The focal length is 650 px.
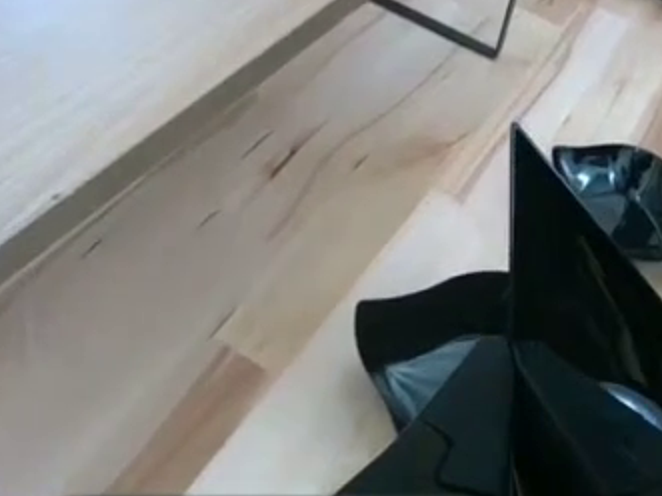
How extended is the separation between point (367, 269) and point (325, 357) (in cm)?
5.7

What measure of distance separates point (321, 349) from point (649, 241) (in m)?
0.19

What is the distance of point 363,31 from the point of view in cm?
47.4

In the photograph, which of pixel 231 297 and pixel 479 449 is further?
pixel 231 297

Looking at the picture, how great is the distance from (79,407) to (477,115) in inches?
11.31

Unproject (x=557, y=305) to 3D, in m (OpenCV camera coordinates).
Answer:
(0.039, 0.010, 0.109)

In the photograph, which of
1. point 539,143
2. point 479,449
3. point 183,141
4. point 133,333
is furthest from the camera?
point 539,143

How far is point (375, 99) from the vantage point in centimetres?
43.0

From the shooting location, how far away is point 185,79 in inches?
8.25

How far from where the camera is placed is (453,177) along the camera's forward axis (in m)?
0.39

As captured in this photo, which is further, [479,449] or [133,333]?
[133,333]

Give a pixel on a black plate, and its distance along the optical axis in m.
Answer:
[609, 363], 0.113 m

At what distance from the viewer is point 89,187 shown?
185 millimetres

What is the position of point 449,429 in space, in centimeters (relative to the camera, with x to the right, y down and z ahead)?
(1.3, 2.0, 7.0)

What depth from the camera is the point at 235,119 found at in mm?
413

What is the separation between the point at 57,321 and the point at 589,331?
27.4 centimetres

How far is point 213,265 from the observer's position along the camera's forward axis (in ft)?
1.14

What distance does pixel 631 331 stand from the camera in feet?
0.36
